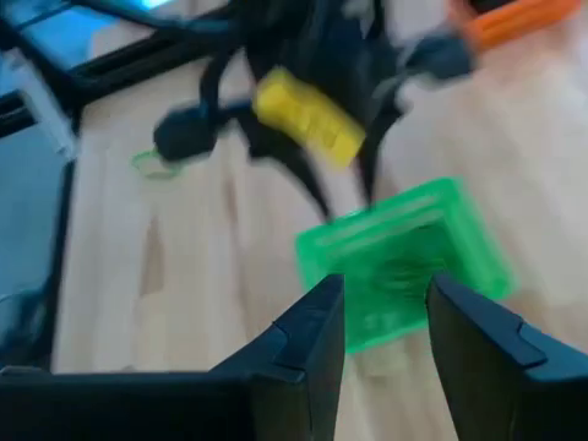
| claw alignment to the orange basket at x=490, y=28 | 14 cm right, 10 cm up |
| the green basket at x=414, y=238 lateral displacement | 5 cm right |
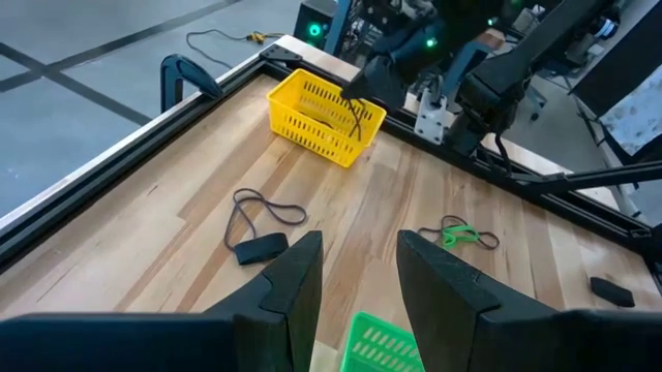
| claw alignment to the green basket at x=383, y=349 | 3 cm right, 17 cm down |
